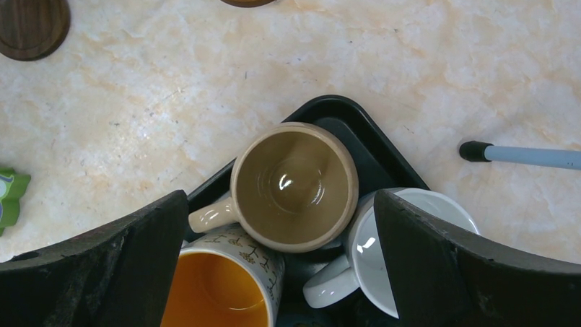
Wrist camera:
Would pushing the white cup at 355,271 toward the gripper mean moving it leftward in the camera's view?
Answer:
yes
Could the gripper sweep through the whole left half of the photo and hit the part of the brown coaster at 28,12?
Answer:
yes
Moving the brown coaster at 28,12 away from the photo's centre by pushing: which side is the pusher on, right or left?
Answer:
right
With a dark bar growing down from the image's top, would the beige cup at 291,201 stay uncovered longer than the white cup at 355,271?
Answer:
no
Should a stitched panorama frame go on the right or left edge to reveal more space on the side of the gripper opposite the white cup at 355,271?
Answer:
left
